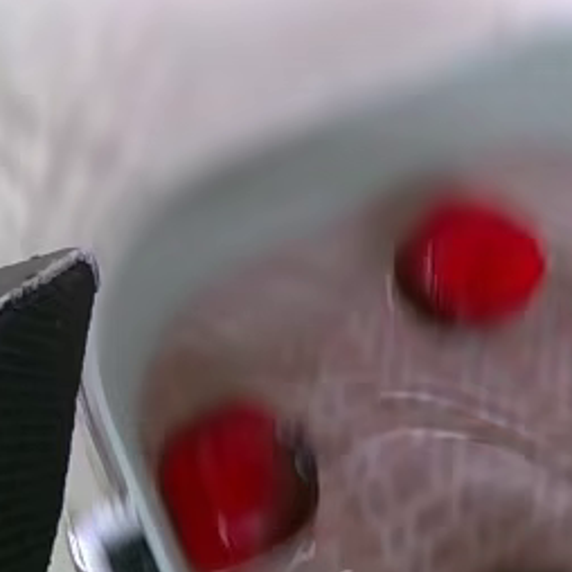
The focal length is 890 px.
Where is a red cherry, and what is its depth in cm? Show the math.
Location: (471, 264)
Edges: (415, 225), (525, 304)
Apparent size = sqrt((525 - 415)**2 + (304 - 225)**2) = 135 px
True size ~ 3.1 cm
Distance = focal length * true size / apparent size = 890 * 3.1 / 135 = 20.4 cm
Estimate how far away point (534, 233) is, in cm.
22.5
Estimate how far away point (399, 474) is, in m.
0.202
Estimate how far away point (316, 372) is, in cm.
21.3
